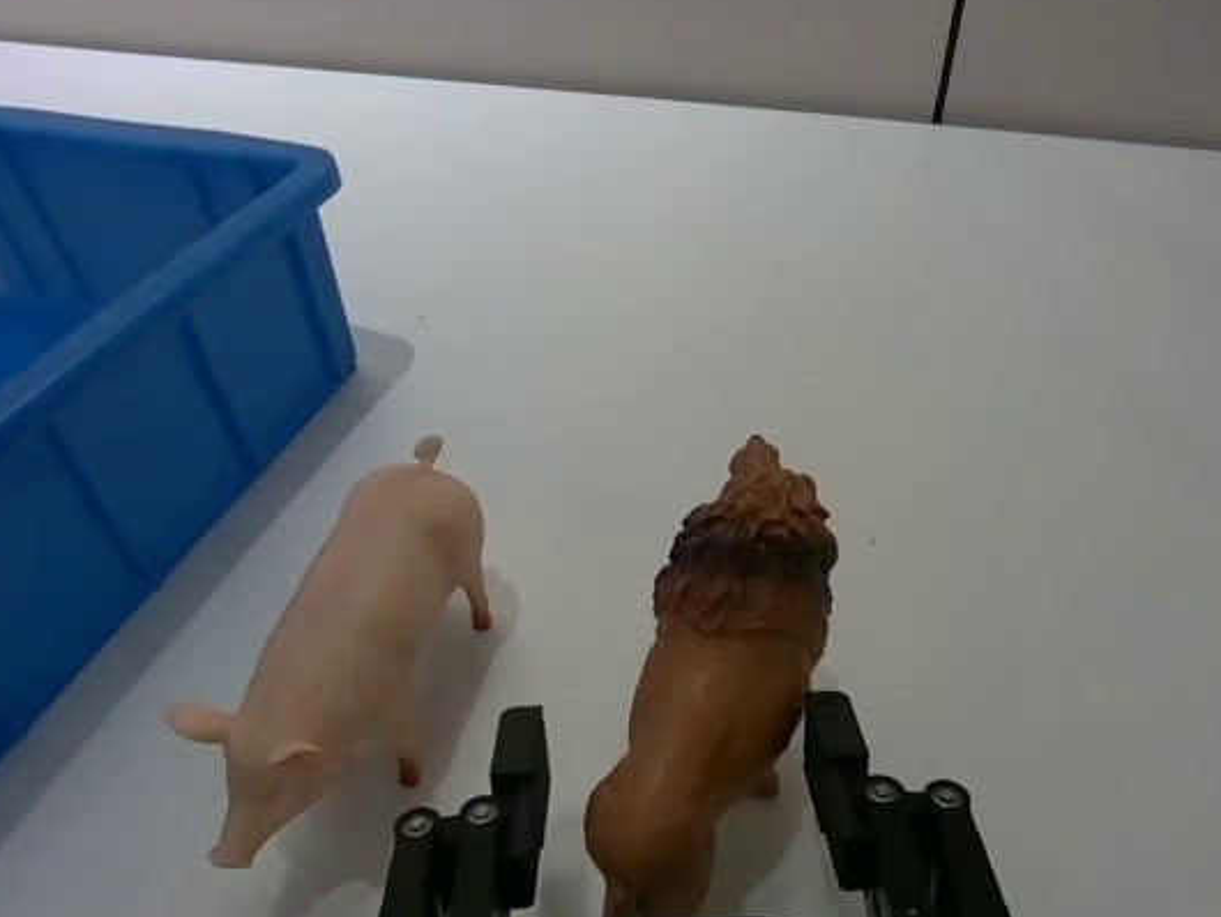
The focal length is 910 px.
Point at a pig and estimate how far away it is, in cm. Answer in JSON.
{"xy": [355, 648], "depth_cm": 17.3}
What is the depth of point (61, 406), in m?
0.20
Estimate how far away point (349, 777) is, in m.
0.20
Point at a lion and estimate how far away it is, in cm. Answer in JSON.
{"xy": [713, 683], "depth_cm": 16.0}
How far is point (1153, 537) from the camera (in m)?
0.25
